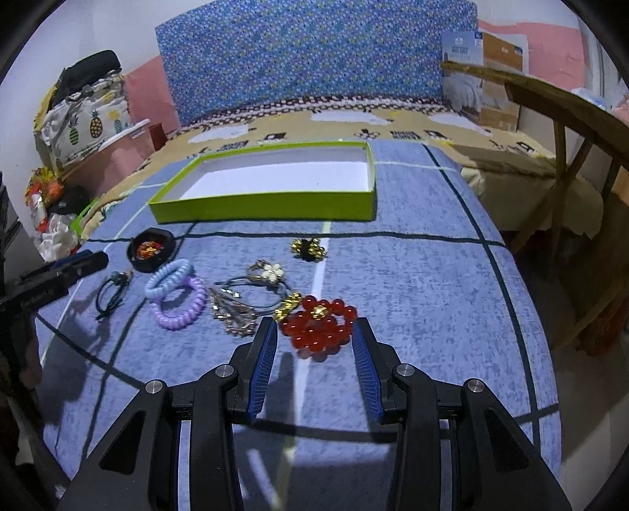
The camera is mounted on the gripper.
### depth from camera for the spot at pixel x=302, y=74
1059 millimetres

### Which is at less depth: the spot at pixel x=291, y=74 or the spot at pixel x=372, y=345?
the spot at pixel x=372, y=345

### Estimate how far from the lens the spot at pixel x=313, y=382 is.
129 millimetres

